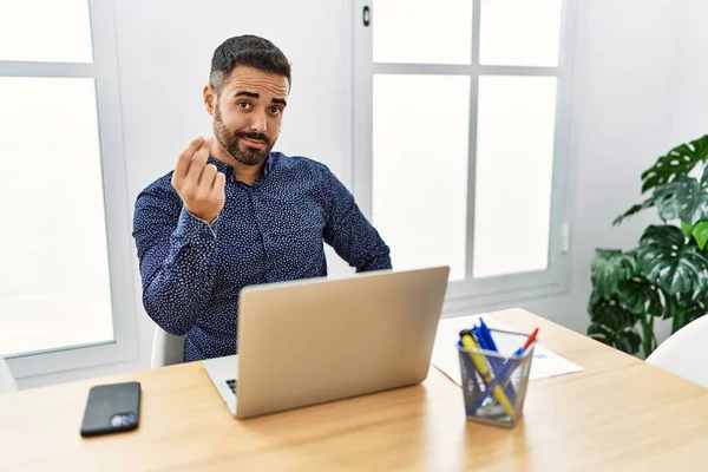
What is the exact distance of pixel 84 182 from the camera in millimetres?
1892

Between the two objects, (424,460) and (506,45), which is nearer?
(424,460)

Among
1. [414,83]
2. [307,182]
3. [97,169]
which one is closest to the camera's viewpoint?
[307,182]

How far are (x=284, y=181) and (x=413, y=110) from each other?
95 centimetres

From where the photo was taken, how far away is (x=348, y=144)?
2186 mm

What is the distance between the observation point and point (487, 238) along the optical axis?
262cm

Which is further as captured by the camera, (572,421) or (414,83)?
(414,83)

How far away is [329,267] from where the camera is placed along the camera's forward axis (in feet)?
7.22

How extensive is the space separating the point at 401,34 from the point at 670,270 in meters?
1.26

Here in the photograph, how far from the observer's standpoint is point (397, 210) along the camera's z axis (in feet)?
7.86

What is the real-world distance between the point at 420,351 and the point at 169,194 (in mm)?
697

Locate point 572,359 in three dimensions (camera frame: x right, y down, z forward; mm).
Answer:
(395, 222, 1141)

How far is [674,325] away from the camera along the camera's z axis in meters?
2.37

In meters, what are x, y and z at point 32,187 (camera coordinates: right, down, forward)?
(-0.94, -0.14, 1.84)

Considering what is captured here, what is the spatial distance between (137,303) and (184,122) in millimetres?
581

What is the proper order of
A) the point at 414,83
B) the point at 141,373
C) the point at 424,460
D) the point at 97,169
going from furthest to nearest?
the point at 414,83
the point at 97,169
the point at 141,373
the point at 424,460

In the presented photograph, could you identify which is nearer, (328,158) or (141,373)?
(141,373)

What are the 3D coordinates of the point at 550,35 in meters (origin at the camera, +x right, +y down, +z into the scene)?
(0.80, -0.81, 2.58)

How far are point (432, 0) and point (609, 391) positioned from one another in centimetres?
171

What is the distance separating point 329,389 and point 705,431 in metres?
0.53

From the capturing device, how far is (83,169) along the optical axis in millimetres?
1885

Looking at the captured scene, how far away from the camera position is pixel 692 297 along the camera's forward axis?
231 cm

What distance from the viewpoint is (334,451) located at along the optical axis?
0.83 m
